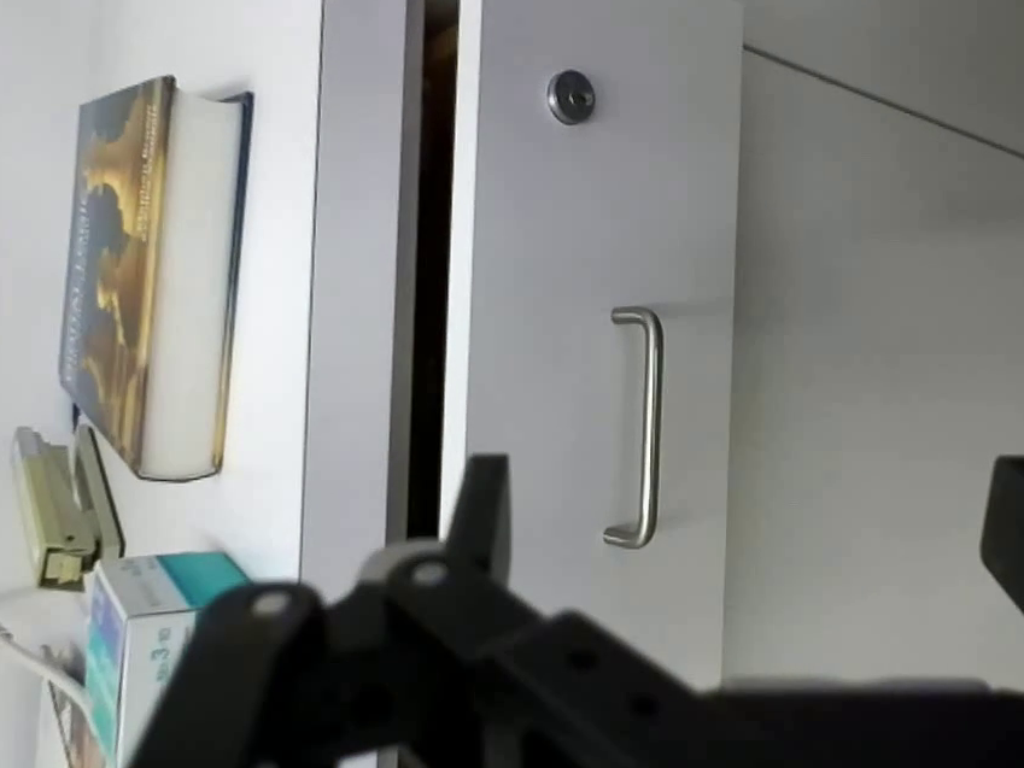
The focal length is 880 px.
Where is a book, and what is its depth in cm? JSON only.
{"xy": [156, 276], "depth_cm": 42.8}
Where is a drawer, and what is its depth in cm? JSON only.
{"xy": [572, 276], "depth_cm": 39.5}
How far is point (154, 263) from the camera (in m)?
0.43
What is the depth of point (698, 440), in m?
0.44
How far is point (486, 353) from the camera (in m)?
0.37
